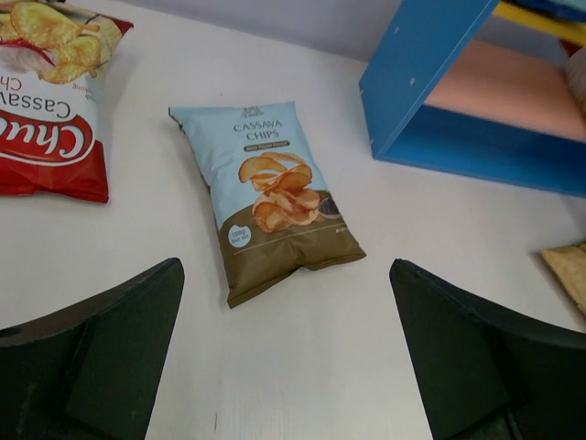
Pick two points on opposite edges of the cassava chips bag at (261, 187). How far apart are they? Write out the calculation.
True span ~ 23.0 cm
Opposite edges: (231, 108), (293, 271)
Span in the image = sqrt((293 - 231)**2 + (271 - 108)**2) = 174 px
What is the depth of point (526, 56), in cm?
65.9
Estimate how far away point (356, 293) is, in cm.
47.2
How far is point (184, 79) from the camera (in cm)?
57.8
